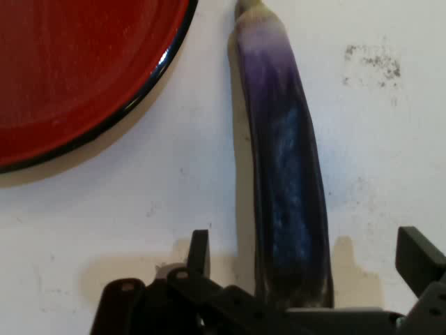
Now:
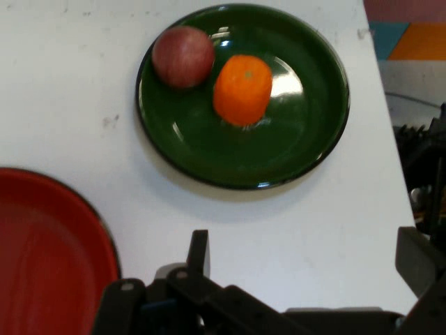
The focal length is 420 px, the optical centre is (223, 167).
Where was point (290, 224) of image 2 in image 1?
out of view
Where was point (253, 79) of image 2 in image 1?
out of view
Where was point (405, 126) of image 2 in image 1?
out of view
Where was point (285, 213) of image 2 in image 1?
out of view
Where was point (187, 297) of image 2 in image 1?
on the gripper
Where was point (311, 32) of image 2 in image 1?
out of view
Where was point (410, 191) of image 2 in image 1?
out of view
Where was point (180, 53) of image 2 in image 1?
out of view
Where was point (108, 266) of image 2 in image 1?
out of view
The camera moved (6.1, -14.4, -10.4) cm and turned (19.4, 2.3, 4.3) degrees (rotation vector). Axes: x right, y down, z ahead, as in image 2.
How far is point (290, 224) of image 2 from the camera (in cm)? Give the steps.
Match in image 1: out of view, so can't triangulate
Estimated depth ≈ 41.8 cm
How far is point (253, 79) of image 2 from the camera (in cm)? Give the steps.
Match in image 1: out of view, so can't triangulate
Estimated depth ≈ 42.8 cm
